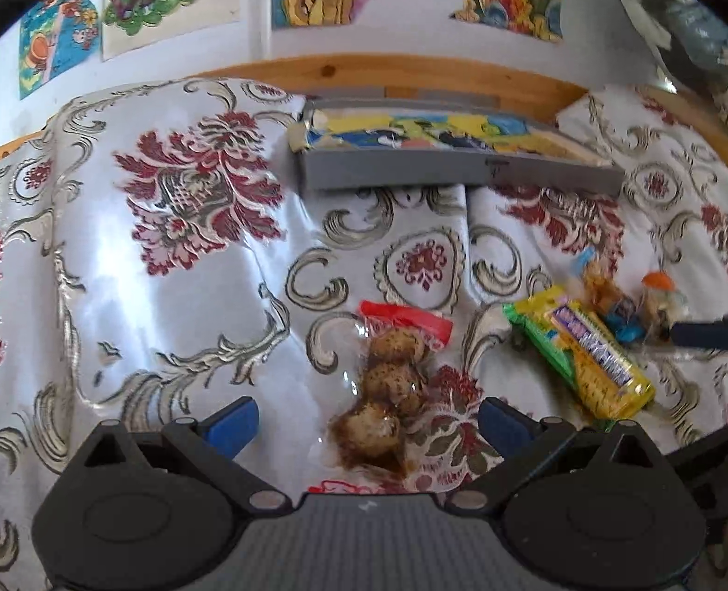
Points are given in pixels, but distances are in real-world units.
Work out how far the spot at pixel [458, 131] is from the spot at pixel [397, 240]. about 28.3 centimetres
Work out how far the spot at pixel [359, 271] is from the spot at pixel [479, 247]. about 9.1 centimetres
Work out how far the spot at pixel [623, 126] is from the spot at pixel [291, 369]. about 53.0 centimetres
Tell me the distance from the viewpoint to the spot at pixel [623, 126]. about 34.5 centimetres
Do you think the spot at pixel [291, 369] or the spot at pixel [397, 240] is closer to the camera? the spot at pixel [291, 369]
The spot at pixel [479, 247] or the spot at pixel [228, 449], farther from camera? the spot at pixel [479, 247]
